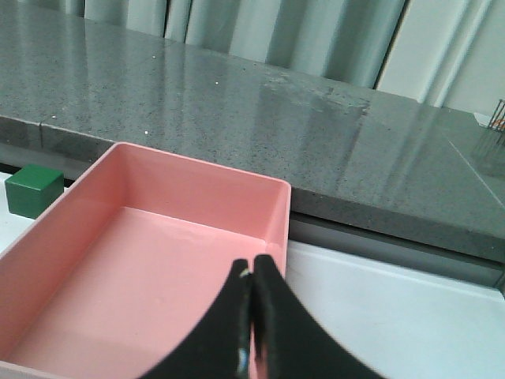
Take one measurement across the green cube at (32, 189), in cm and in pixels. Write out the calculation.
Real span: about 6.8 cm
Endpoints: (26, 217), (38, 166)
Span in the image = sqrt((38 - 26)^2 + (217 - 166)^2) = 52 px
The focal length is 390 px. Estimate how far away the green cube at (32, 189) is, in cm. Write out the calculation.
Distance from the camera = focal length * real span / span in the image = 390 * 6.8 / 52 = 51.0 cm
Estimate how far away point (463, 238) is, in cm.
54.1
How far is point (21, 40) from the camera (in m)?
0.833
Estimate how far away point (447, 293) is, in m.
0.556
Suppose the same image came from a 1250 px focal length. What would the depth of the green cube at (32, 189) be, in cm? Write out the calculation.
Distance from the camera = focal length * real span / span in the image = 1250 * 6.8 / 52 = 163.5 cm
